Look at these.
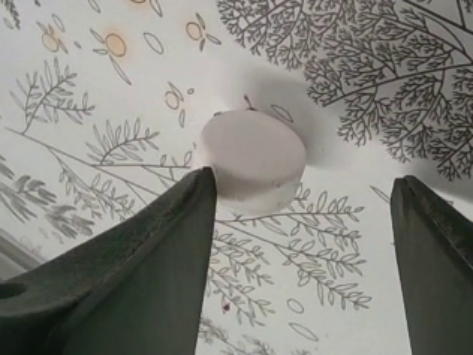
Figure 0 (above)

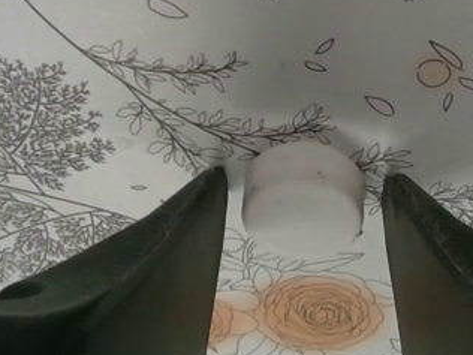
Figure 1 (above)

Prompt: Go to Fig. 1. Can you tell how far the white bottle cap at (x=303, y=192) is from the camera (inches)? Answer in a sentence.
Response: The z-distance from the camera to the white bottle cap at (x=303, y=192) is 5.5 inches.

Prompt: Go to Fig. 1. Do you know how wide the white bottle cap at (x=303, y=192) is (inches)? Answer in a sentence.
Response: The estimated width of the white bottle cap at (x=303, y=192) is 1.1 inches.

